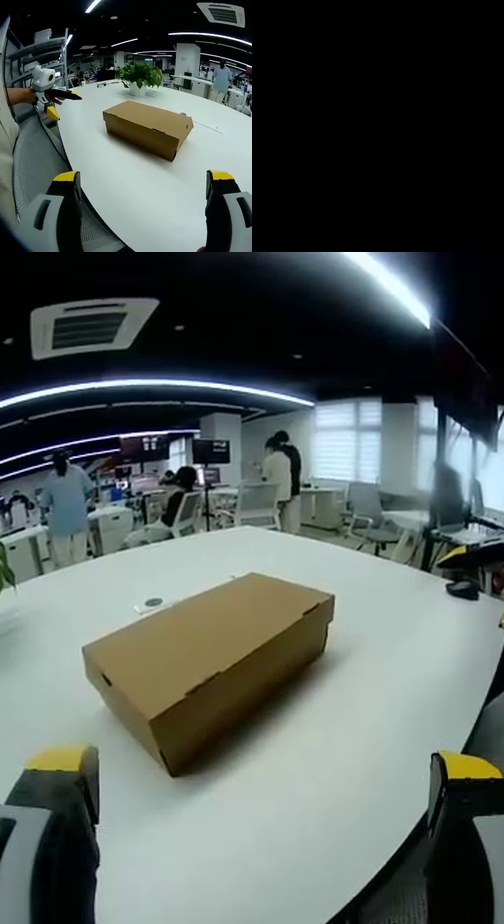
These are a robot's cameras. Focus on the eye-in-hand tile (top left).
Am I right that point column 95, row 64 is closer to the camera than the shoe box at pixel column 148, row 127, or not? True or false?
false
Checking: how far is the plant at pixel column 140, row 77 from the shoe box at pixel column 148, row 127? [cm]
about 57.5 cm
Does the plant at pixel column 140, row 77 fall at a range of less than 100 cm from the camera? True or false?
true
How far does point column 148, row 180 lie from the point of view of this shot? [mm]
about 256 mm
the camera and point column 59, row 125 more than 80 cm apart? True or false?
false
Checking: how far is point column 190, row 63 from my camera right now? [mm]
about 4106 mm
